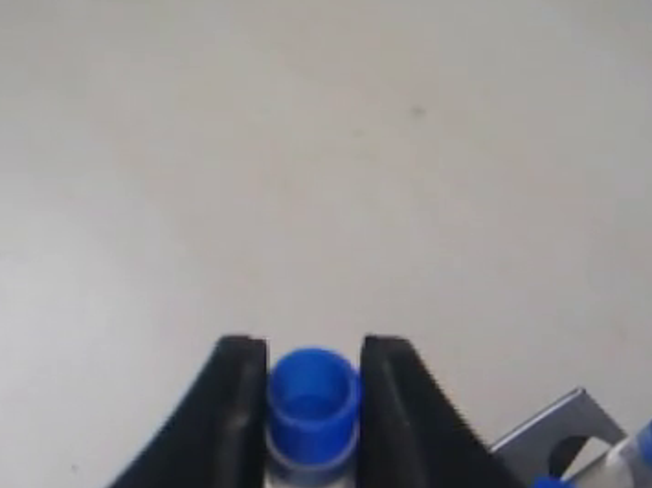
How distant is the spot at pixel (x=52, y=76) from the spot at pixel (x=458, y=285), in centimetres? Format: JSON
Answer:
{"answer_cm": 21.4}
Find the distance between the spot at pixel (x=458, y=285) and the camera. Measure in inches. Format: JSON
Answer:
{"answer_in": 14.6}
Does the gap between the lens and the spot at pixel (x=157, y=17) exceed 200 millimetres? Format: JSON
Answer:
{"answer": true}
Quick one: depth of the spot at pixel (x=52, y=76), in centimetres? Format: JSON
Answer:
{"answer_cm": 42.5}
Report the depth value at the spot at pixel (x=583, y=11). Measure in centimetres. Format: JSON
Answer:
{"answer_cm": 51.9}
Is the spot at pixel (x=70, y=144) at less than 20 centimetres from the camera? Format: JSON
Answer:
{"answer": false}
